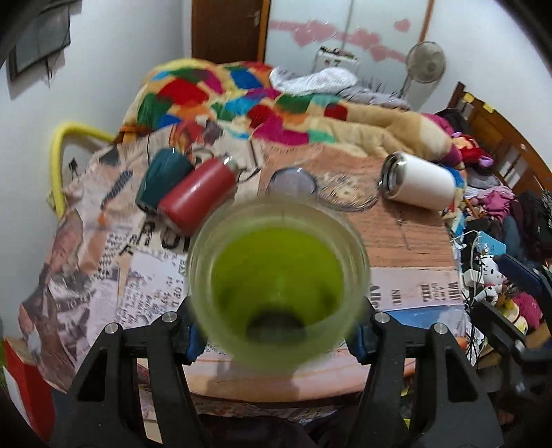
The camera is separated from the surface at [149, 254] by 10 inches.
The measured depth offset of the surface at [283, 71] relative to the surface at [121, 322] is 25 inches.
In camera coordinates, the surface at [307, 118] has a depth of 25 inches.
